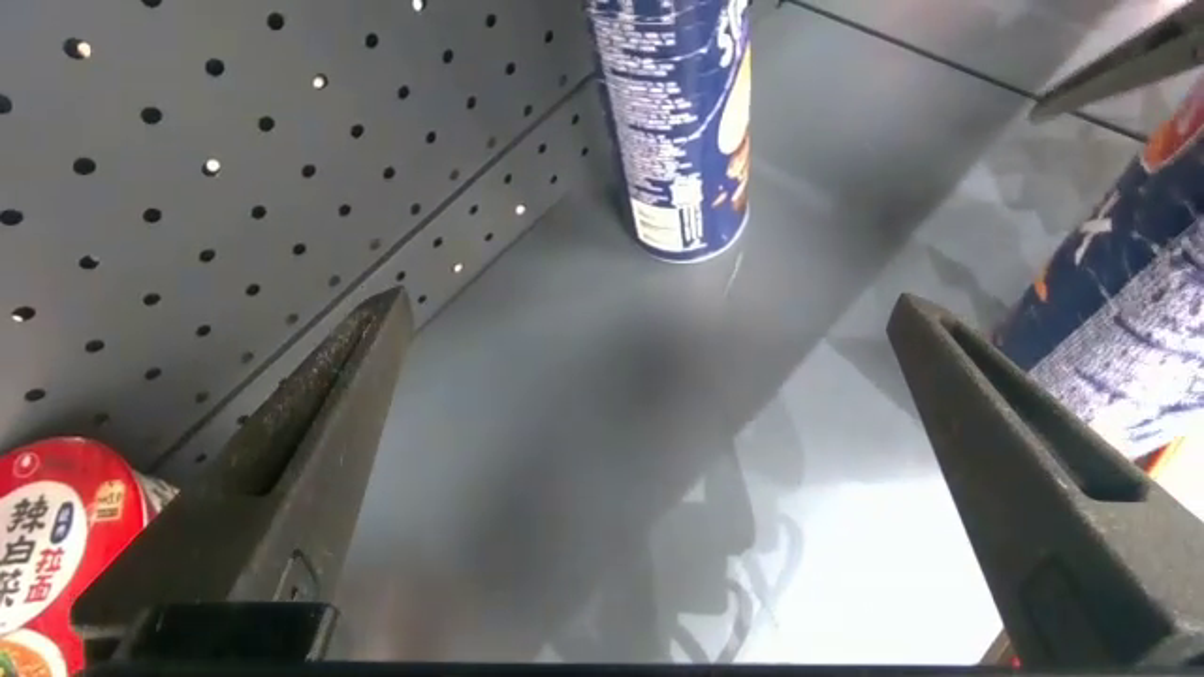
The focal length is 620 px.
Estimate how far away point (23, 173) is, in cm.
18.1
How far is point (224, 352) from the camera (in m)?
0.262
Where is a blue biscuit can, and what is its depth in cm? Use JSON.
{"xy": [670, 44], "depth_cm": 20.5}
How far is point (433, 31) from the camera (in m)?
0.247
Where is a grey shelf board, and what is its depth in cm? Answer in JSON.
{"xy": [659, 497], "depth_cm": 27.1}
